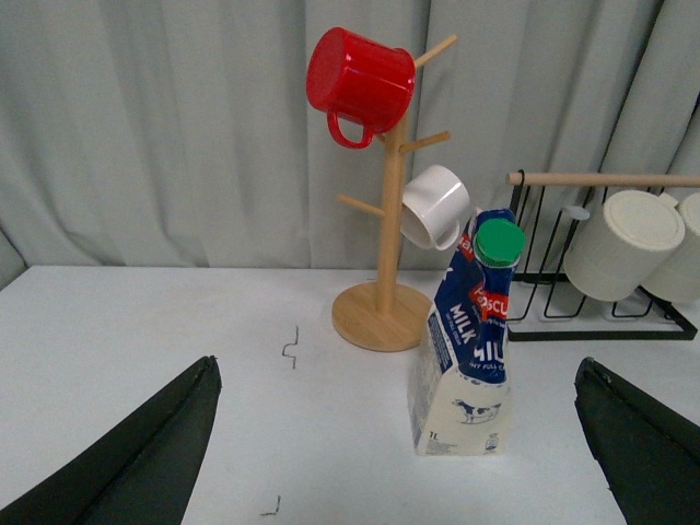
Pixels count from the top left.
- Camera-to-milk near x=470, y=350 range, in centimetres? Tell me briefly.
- Around 30.9 centimeters.
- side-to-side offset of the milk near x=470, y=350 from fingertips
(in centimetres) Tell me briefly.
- I'd say 7.7 centimeters right.
